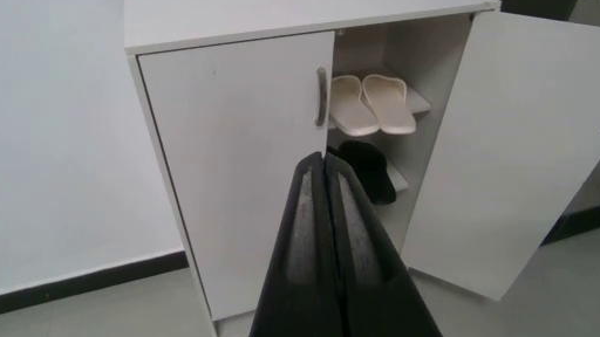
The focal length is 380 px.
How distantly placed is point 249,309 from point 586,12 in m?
0.774

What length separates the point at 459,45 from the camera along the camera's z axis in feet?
1.915

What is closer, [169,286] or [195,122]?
[195,122]

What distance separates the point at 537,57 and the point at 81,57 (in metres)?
0.690

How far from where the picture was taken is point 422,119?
721 millimetres

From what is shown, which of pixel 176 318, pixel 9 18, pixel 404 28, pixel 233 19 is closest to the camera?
pixel 233 19

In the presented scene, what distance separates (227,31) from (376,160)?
1.631 feet

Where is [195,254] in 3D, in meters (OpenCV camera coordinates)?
(-0.170, 0.139, 0.612)

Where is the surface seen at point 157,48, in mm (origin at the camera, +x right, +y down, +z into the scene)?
(-146, -123, 394)

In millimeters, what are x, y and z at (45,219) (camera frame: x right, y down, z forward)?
(-545, 109, 799)

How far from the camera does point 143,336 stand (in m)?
0.891

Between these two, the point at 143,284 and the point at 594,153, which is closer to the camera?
the point at 594,153

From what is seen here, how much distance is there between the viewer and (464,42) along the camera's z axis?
22.58 inches

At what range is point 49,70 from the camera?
62.4 cm

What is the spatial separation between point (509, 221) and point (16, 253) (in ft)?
3.358

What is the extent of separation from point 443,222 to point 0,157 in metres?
0.846

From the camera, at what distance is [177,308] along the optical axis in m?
0.945

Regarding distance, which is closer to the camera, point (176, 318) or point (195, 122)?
point (195, 122)

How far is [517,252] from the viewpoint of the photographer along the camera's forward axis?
73.2cm

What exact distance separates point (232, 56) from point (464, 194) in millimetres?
496

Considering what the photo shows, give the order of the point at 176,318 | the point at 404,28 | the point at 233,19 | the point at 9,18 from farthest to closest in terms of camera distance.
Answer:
the point at 176,318 > the point at 404,28 > the point at 9,18 > the point at 233,19

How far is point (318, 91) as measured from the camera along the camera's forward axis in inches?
19.85

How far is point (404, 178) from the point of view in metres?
0.824
